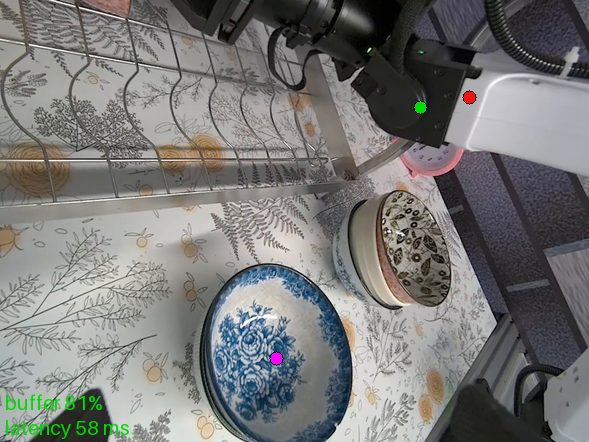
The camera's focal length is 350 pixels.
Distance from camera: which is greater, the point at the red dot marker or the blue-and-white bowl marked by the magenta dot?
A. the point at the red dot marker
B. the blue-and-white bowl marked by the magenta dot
B
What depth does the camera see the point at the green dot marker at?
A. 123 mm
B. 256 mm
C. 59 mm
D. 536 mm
B
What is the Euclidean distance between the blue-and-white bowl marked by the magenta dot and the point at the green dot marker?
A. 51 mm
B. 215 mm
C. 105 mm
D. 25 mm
B
